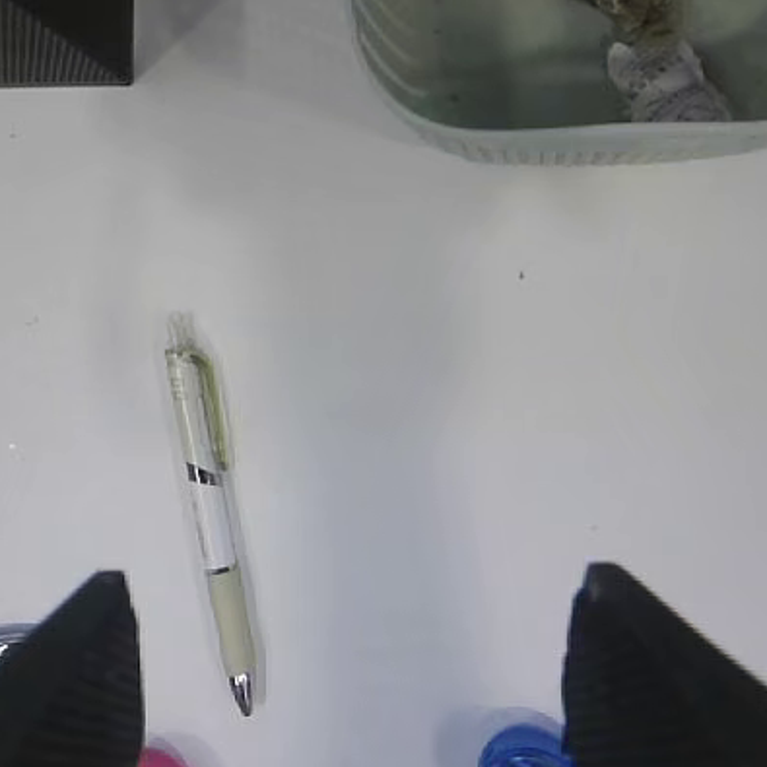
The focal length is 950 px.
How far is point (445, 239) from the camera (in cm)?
34.3
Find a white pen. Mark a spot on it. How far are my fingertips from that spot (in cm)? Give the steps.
Where the fingertips would meet: pixel (346, 593), depth ≈ 12.1 cm
White pen: pixel (193, 383), depth ≈ 35.3 cm
Ahead = object depth − fingertip depth = 35.3 − 12.1 = 23.2 cm
Right of the fingertips ≈ -5.9 cm
Down from the fingertips ≈ -2.9 cm
Distance = √(ahead² + right² + down²) = √(23.2² + (-5.9)² + (-2.9)²) = 24.1 cm
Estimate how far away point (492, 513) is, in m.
0.342
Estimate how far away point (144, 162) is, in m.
0.362
